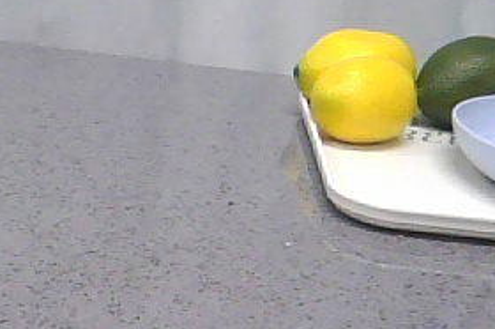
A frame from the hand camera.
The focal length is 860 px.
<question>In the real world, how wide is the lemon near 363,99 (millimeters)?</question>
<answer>approximately 68 millimeters</answer>
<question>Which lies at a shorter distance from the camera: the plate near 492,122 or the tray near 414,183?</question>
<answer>the tray</answer>
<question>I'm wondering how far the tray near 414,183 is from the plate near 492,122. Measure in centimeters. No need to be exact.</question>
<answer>approximately 12 centimeters</answer>
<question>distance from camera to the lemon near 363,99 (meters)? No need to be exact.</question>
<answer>approximately 0.54 meters</answer>
